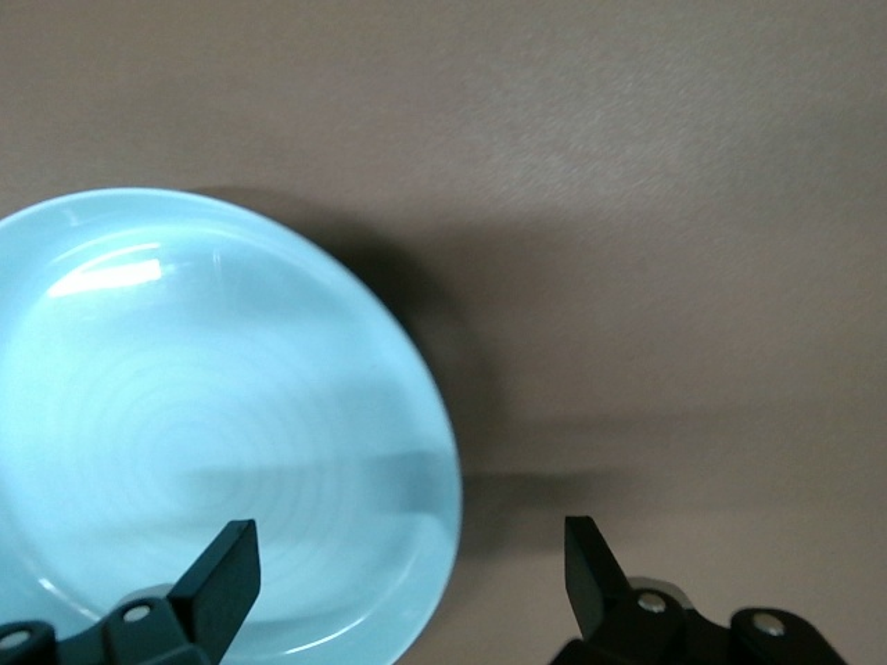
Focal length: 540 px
**fingertips to the plate at (x=209, y=430) under 4 inches?**
Yes.

